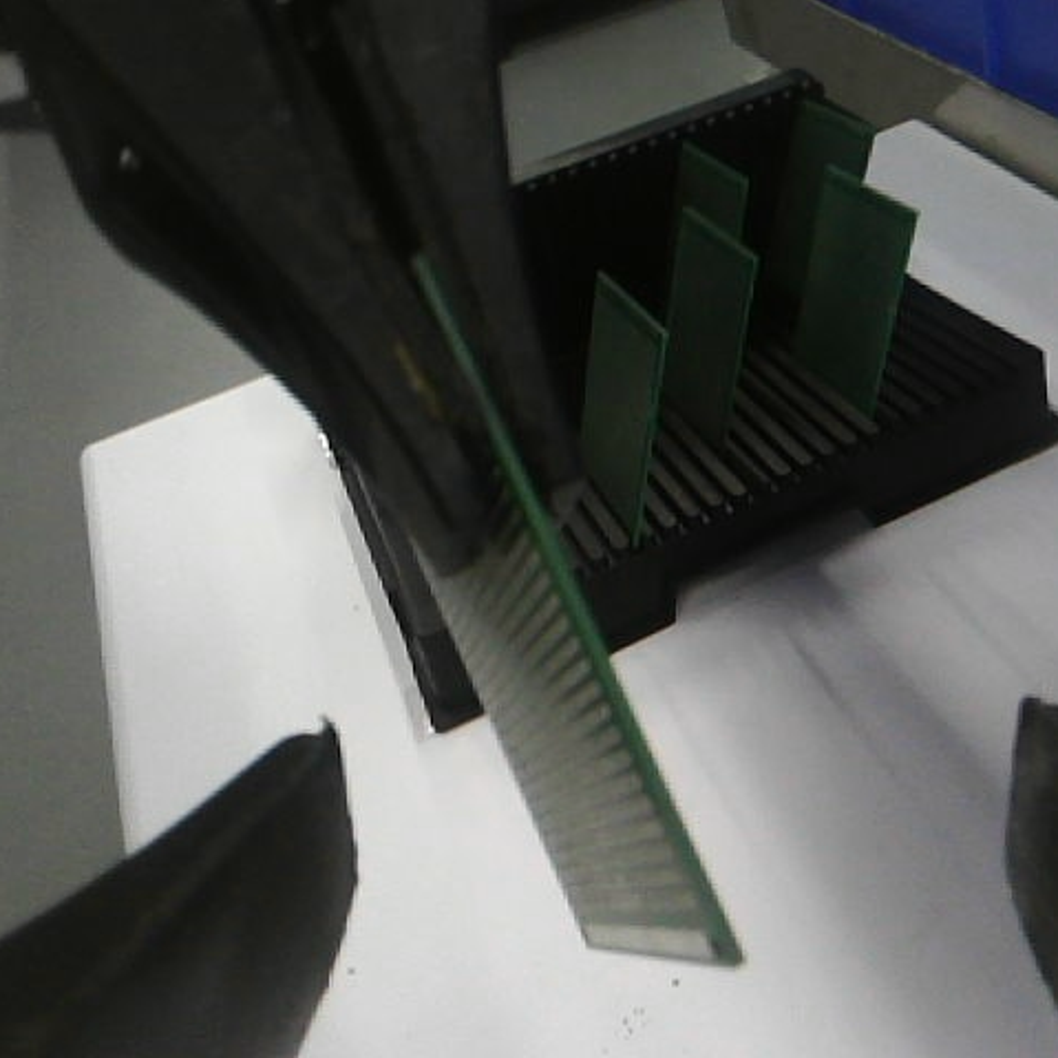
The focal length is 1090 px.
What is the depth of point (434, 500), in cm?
13.2
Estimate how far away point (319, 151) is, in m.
0.12
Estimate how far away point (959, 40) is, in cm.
59.3
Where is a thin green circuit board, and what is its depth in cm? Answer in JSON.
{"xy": [864, 235], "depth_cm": 39.6}
